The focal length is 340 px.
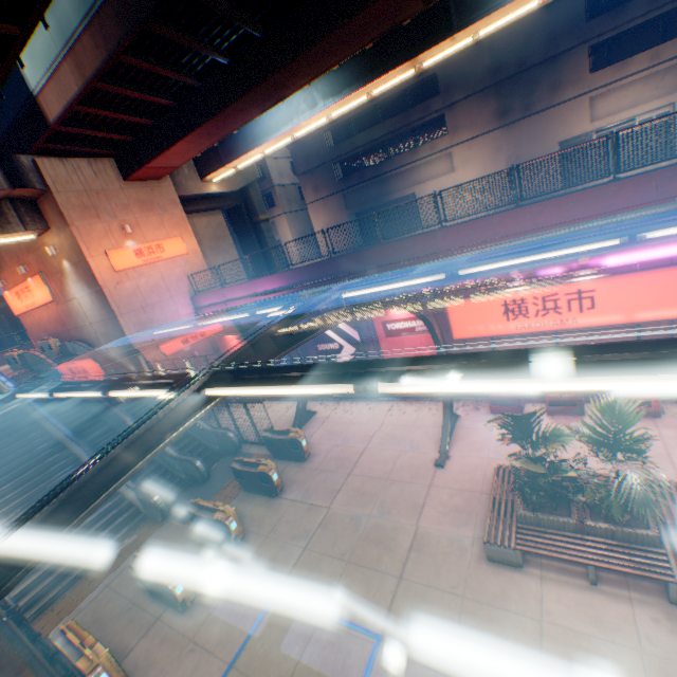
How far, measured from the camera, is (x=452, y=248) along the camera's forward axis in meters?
12.3

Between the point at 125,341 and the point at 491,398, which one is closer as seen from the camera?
the point at 125,341

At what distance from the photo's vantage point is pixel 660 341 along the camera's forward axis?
2.05 m

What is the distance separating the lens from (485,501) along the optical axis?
9539mm

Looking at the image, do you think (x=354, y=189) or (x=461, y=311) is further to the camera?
(x=354, y=189)

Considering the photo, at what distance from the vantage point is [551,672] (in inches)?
235

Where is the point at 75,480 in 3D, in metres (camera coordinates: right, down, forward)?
(-2.33, 1.26, 2.99)

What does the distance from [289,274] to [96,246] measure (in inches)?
376

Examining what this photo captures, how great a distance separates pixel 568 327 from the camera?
11.3 metres

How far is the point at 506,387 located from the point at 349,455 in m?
11.9

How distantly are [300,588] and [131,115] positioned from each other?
18874 mm

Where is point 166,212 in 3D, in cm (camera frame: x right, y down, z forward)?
(-1004, -738, 1977)

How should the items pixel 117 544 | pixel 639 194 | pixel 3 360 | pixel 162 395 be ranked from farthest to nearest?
pixel 3 360 → pixel 117 544 → pixel 639 194 → pixel 162 395

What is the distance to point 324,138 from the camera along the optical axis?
33438 mm

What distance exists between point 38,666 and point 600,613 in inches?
540

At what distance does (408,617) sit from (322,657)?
203cm

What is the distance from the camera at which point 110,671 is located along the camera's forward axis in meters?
7.56

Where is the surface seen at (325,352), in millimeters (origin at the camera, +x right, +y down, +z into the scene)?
(-663, 717, 16984)

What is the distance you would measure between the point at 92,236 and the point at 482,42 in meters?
29.6

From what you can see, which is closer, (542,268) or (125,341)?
(125,341)

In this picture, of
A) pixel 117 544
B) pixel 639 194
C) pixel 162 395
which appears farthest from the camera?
pixel 117 544

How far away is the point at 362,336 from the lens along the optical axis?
15719mm

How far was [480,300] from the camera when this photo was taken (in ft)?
40.3
